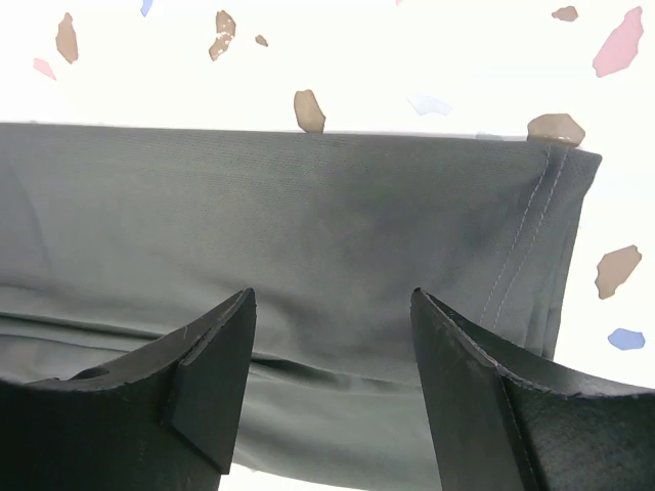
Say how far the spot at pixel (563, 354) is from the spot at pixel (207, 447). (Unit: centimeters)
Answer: Approximately 17.1 centimeters.
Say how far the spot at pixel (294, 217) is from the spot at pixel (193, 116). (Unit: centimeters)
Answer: Approximately 6.4 centimeters.
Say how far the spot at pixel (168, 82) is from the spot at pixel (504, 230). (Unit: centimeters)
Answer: Approximately 16.0 centimeters.
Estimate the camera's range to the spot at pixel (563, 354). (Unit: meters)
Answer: Close to 0.192 meters.
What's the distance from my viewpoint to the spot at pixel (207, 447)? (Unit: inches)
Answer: The depth is 3.7 inches.
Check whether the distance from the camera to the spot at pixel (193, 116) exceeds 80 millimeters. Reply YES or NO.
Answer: YES
